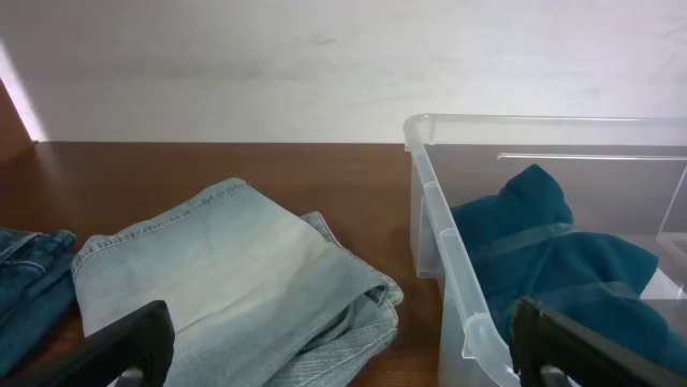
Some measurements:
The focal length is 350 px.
Compute the distance along the gripper's forward axis from the finger tips to the folded light-blue denim garment at [215, 268]. Report lengths in inches. Round it. Still 7 inches.
The gripper must shift which way to line up with the folded light-blue denim garment at [215, 268], left or right? That's left.
